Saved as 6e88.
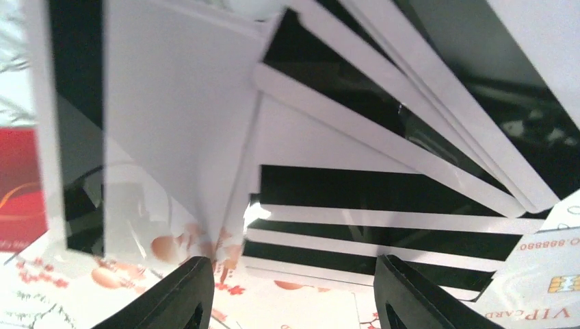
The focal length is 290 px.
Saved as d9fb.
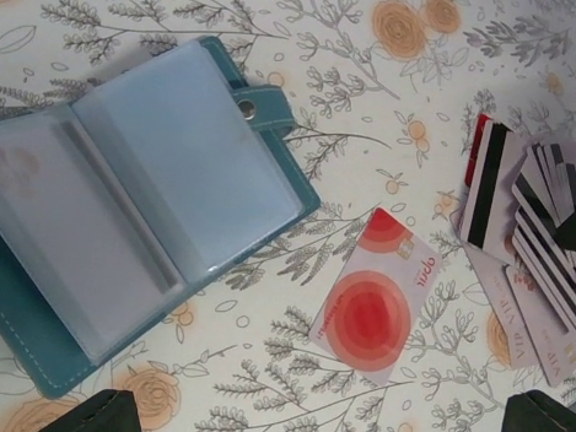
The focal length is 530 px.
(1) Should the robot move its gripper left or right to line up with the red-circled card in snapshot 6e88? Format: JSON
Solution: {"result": "left"}
